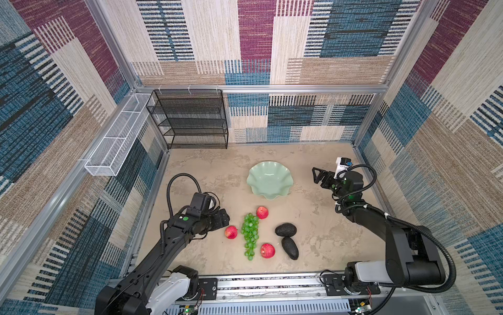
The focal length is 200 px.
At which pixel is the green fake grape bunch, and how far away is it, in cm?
(250, 229), 85.1 cm
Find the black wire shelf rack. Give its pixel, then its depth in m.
(186, 119), 1.129 m
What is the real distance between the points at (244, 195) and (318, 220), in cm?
37.6
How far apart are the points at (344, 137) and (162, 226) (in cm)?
114.5
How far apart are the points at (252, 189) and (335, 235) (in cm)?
42.3
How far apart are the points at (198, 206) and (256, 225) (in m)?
0.335
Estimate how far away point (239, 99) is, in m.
1.042
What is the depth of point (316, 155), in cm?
118.4
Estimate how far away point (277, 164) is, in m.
1.056
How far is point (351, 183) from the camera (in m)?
0.686
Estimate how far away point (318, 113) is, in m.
1.117
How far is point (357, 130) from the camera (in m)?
1.213
